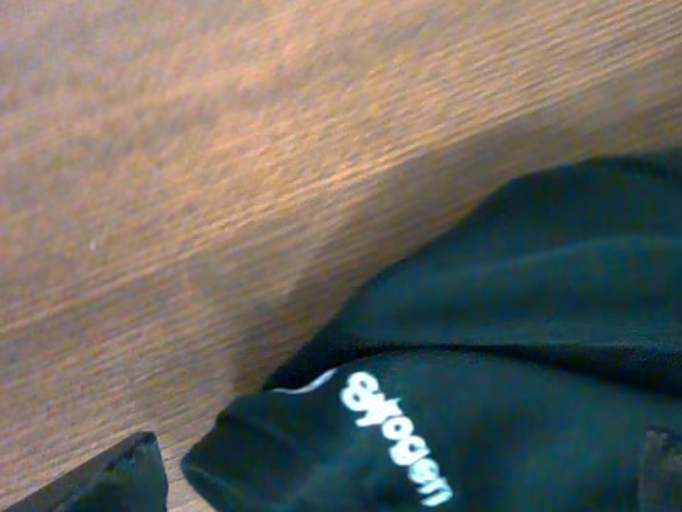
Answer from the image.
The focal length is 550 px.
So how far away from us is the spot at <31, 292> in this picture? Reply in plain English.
From the viewpoint of this photo, the spot at <31, 292> is 18.5 cm away.
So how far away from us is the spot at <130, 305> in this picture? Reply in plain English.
From the viewpoint of this photo, the spot at <130, 305> is 18.1 cm away.
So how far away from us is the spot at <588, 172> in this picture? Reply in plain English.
From the viewpoint of this photo, the spot at <588, 172> is 16.0 cm away.
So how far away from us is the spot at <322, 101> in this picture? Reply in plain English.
From the viewpoint of this photo, the spot at <322, 101> is 17.9 cm away.
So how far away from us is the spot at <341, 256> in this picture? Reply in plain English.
From the viewpoint of this photo, the spot at <341, 256> is 17.5 cm away.
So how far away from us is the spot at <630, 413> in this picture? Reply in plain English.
From the viewpoint of this photo, the spot at <630, 413> is 15.3 cm away.
